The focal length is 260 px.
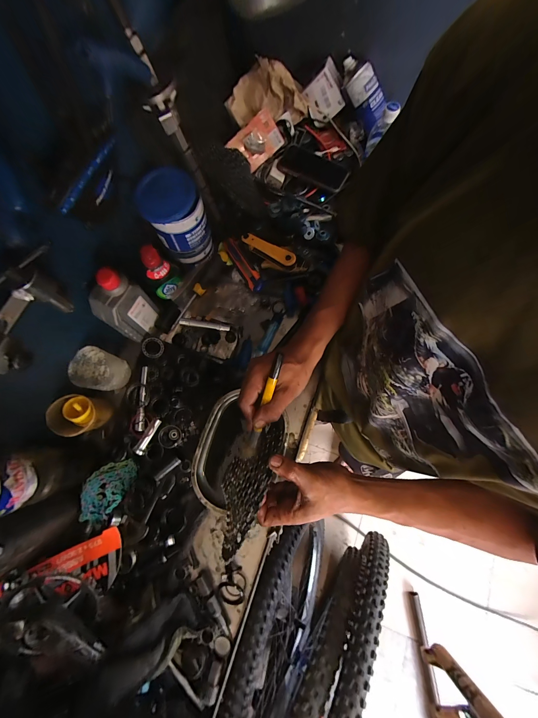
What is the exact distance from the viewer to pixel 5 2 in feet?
0.64

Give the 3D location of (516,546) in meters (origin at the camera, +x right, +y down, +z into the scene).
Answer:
(0.273, 0.206, 0.289)

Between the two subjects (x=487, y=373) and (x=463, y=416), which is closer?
(x=487, y=373)

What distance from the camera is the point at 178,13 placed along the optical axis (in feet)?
1.39

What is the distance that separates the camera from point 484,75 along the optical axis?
6.05 inches

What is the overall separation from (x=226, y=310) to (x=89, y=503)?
0.43m

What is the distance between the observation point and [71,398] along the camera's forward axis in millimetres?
443

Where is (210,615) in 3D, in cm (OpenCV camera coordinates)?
(-9.6, 42.3, 43.1)

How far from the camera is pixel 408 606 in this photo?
3.727ft

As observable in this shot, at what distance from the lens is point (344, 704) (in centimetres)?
54.5

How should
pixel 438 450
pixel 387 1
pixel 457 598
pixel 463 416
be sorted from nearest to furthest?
pixel 463 416, pixel 438 450, pixel 387 1, pixel 457 598

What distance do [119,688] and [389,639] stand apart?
129.8 centimetres

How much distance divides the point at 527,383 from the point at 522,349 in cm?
2.3

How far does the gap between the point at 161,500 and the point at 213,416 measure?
0.574 feet

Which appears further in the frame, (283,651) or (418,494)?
(283,651)

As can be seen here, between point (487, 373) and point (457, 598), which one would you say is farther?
point (457, 598)

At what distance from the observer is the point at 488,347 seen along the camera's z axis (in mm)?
182

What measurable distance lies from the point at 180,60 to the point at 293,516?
755 millimetres

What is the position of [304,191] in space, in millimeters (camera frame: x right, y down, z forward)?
(81, -383, 600)

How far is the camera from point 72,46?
28.0 cm

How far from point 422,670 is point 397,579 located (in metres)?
0.30

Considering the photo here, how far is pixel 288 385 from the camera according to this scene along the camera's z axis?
13.67 inches

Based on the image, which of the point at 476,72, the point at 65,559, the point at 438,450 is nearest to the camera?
the point at 476,72
